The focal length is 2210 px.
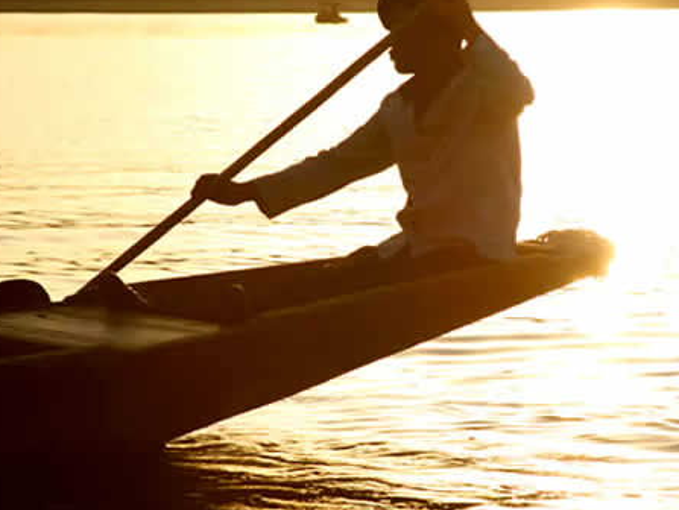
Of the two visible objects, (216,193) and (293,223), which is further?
(293,223)

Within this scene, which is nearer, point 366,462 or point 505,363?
point 366,462

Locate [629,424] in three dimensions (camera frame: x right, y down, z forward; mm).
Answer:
(1189, 694, 9121)

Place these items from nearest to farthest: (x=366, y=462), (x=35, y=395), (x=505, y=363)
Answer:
(x=35, y=395) → (x=366, y=462) → (x=505, y=363)

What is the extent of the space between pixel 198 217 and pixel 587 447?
9528 millimetres

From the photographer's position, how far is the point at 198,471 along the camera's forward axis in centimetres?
853

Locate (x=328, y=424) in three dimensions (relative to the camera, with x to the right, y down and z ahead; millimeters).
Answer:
(-45, 716, 9361)

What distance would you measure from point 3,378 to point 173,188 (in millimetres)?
13670

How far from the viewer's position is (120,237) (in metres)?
16.2

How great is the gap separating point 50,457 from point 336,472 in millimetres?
1352

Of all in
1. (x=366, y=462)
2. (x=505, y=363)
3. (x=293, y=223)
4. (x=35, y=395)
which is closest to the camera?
(x=35, y=395)

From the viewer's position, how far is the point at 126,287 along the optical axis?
327 inches

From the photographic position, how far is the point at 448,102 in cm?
795

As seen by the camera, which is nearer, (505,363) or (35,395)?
(35,395)

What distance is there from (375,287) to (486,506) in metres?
0.97

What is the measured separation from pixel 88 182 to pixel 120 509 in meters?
13.6

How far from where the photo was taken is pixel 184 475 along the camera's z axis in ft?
27.7

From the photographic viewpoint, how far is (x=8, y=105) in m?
37.6

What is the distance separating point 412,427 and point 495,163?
1.55 m

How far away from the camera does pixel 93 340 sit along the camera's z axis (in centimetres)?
765

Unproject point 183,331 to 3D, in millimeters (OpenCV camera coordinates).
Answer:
(-554, 272, 7819)

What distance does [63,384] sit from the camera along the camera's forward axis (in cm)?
736

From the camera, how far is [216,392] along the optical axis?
25.6 ft
